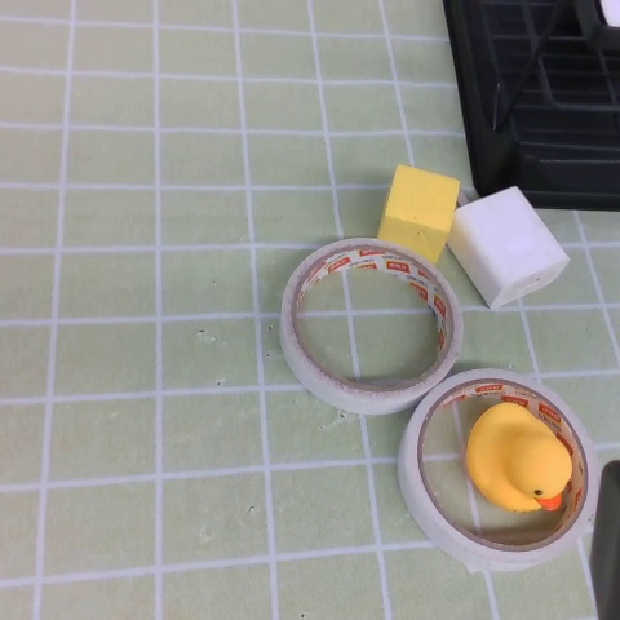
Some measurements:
Q1. To grasp the yellow rubber duck, what opening width is needed, in cm?
A1. approximately 5.0 centimetres

